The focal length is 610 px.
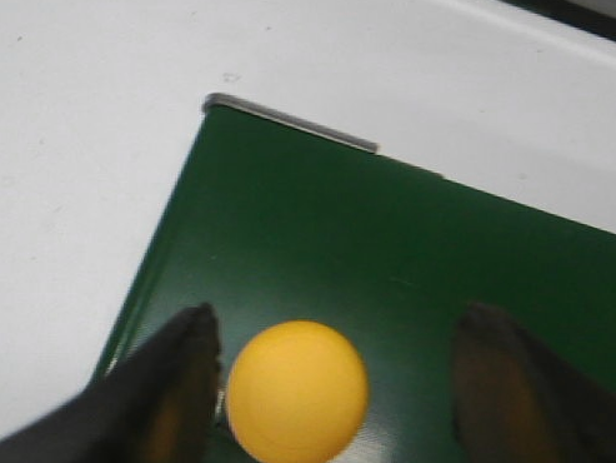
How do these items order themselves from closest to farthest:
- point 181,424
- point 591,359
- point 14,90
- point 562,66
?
point 181,424, point 591,359, point 14,90, point 562,66

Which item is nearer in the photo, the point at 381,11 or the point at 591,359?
the point at 591,359

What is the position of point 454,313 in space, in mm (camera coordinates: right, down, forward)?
(61, 34, 253)

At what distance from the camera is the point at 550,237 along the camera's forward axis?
0.27 m

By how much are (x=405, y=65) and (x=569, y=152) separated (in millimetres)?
111

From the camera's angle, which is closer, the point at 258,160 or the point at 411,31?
the point at 258,160

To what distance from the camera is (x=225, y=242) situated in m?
0.25

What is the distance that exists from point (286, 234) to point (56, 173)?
139 millimetres

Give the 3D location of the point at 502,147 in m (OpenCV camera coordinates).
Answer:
(0.115, -0.050, 0.354)

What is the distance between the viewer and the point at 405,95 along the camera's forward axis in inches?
14.04

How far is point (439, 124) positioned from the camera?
354mm

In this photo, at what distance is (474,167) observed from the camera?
1.140ft

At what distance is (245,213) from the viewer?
25.4 centimetres

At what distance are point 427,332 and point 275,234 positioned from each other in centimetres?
7.4

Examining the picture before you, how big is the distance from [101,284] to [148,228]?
35 millimetres

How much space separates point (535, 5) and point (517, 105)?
78 millimetres

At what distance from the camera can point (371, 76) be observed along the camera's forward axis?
358 mm

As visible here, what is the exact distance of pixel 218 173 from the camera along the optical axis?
257mm

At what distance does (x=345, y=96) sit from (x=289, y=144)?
0.10m

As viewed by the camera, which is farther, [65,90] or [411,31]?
[411,31]

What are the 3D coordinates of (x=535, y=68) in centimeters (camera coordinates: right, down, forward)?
(14.2, -10.2, 37.4)

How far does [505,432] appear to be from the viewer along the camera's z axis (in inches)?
3.73

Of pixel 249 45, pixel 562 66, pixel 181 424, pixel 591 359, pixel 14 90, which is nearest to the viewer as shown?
pixel 181 424
